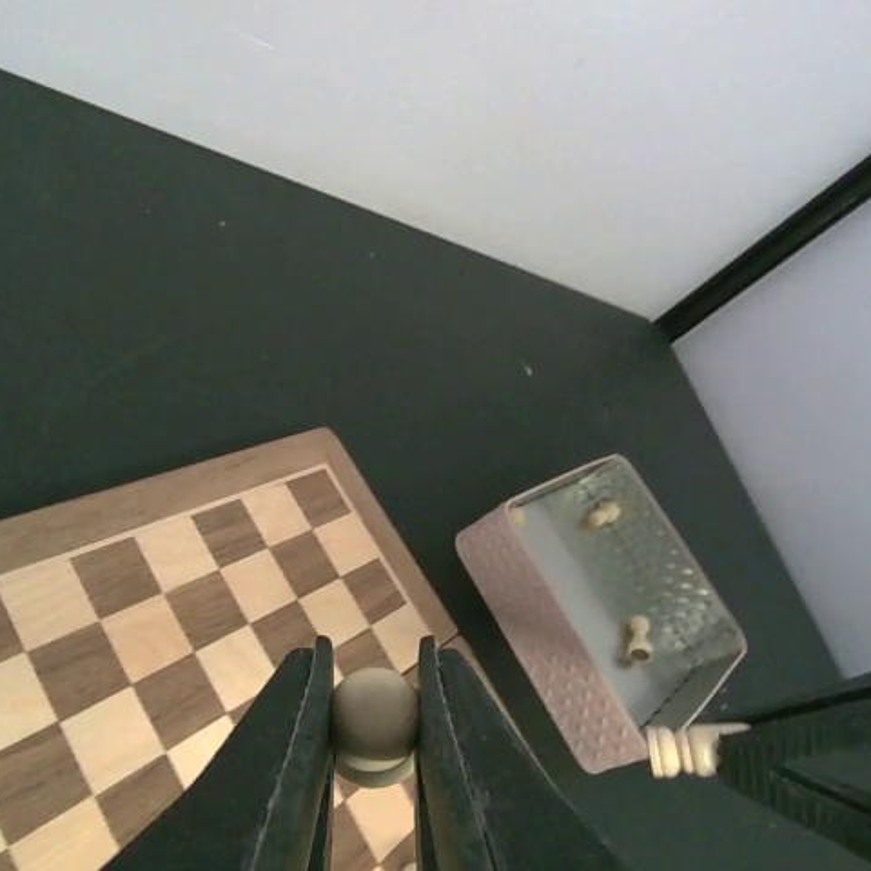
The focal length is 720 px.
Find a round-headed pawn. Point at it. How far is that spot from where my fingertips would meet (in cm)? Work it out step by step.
Where the fingertips would meet: at (378, 686), depth ≈ 9.6 cm
Round-headed pawn: at (376, 712), depth ≈ 8.6 cm
Ahead = object depth - fingertip depth = 8.6 - 9.6 = -1.0 cm
Right of the fingertips ≈ 0.0 cm
Down from the fingertips ≈ 0.0 cm
Distance = sqrt(ahead^2 + right^2 + down^2) = sqrt((-1.0)^2 + 0.0^2 + 0.0^2) = 1.0 cm
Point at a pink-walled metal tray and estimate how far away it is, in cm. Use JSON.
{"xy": [543, 626], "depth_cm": 43.2}
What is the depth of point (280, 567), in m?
0.357
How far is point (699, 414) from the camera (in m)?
0.825
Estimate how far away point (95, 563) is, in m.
0.306
